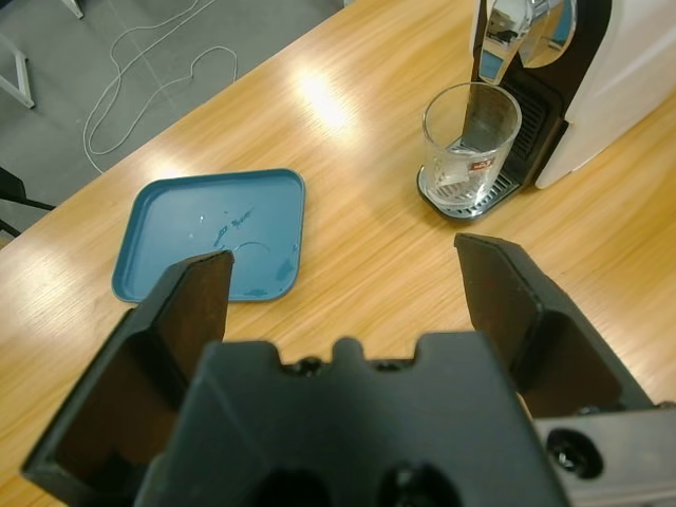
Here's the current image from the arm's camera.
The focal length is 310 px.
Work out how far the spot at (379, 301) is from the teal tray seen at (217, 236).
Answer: Approx. 21.6 cm.
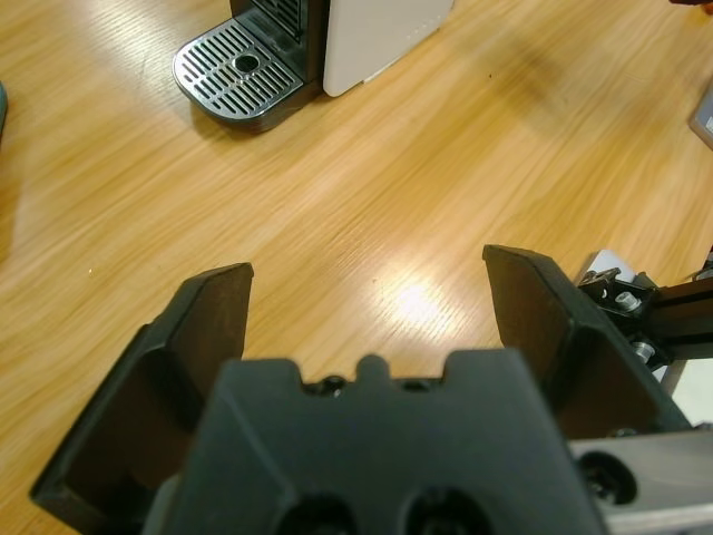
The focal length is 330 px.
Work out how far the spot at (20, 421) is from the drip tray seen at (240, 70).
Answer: Approx. 28.3 cm.
